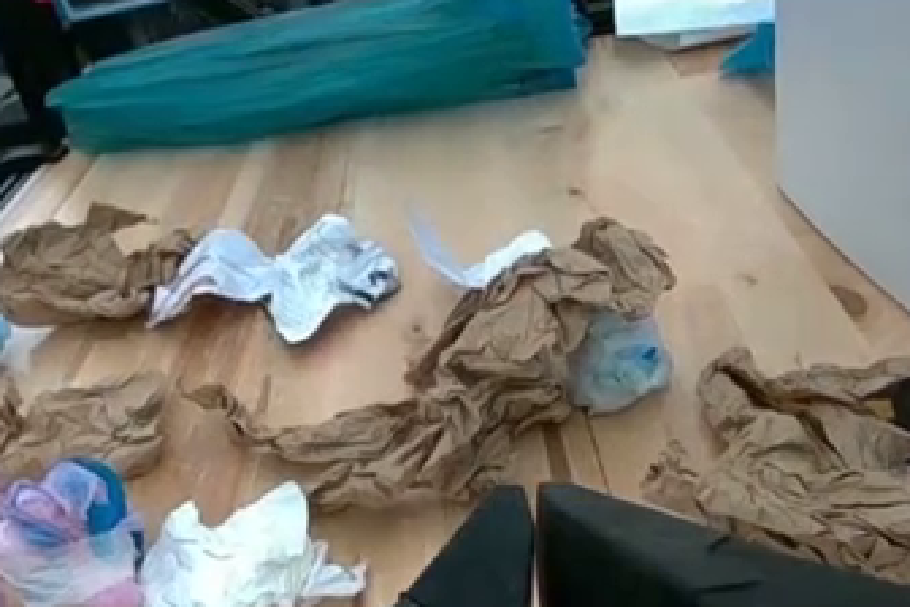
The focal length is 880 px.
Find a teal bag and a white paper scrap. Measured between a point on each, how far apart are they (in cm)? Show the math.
Teal bag: at (461, 36), depth ≈ 59.1 cm
White paper scrap: at (234, 573), depth ≈ 28.4 cm
Offset across the image ≈ 30.0 cm
Depth offset = 59.1 − 28.4 = 30.7 cm
Straight-line distance = √(offset across the image² + depth offset²) = √(30.0² + 30.7²) = 42.9 cm
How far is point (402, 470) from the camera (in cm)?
30.5
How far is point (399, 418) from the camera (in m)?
0.342
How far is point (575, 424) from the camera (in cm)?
33.5
